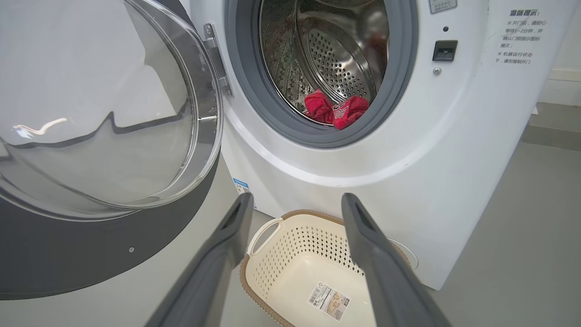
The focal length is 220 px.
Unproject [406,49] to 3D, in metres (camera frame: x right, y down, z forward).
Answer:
(0.147, -0.166, 0.272)

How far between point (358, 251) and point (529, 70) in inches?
11.04

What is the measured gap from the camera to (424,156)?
317 millimetres

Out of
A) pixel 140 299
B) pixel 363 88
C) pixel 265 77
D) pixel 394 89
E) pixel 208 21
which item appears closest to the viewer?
pixel 394 89

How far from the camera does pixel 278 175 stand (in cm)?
56.0

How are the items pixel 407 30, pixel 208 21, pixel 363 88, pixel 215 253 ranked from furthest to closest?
pixel 363 88 > pixel 208 21 > pixel 407 30 > pixel 215 253

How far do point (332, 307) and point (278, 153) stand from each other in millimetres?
379

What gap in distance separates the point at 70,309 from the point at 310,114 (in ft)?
2.783

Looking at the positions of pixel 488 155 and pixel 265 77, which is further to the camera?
pixel 265 77

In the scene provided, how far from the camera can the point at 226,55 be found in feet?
1.501

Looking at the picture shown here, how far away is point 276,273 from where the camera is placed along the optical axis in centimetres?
56.6

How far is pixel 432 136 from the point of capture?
1.003 ft

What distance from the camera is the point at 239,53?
0.439m

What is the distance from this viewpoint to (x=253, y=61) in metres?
0.476

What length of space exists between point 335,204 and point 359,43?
0.484 metres

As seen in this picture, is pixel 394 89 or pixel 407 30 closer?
pixel 407 30

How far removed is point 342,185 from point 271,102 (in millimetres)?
248

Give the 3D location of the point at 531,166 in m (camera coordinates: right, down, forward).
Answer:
(0.867, -0.054, 0.748)

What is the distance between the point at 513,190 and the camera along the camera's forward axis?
67.9 centimetres

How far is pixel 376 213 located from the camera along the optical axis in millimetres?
440

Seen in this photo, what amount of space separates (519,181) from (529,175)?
0.058 m

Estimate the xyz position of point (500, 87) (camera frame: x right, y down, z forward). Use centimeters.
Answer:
(22.7, -10.1, 22.6)

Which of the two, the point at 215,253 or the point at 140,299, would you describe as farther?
the point at 140,299
